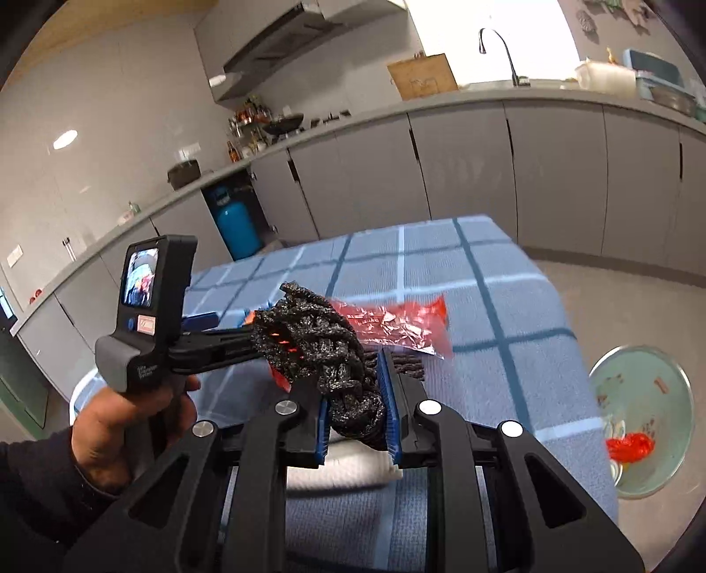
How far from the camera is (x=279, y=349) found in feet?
0.373

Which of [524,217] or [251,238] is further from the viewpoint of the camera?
[251,238]

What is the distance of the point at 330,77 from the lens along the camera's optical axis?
155.8 cm

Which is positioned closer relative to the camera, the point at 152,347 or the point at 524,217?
the point at 152,347

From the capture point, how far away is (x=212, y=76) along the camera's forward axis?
167.4 centimetres

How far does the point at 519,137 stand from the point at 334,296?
995 millimetres

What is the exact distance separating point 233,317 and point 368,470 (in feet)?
1.142

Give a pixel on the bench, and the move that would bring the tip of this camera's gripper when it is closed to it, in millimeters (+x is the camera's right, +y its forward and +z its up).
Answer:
[521, 309], offset (184, 130, 15)

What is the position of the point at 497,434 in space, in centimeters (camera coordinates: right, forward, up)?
(4.1, 6.2, -4.1)

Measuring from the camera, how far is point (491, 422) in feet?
0.570

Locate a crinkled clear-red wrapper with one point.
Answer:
(397, 329)

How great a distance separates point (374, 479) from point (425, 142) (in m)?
1.221

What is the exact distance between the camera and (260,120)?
1518 mm

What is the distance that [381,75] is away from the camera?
1385 millimetres

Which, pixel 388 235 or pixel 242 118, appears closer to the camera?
pixel 388 235

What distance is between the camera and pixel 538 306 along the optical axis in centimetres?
25.3

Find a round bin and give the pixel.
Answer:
[640,423]

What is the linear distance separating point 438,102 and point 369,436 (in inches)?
47.04

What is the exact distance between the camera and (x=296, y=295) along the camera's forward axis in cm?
11.6

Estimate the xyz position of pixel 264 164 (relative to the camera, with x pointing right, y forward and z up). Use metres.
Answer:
(-0.617, 1.677, 0.872)
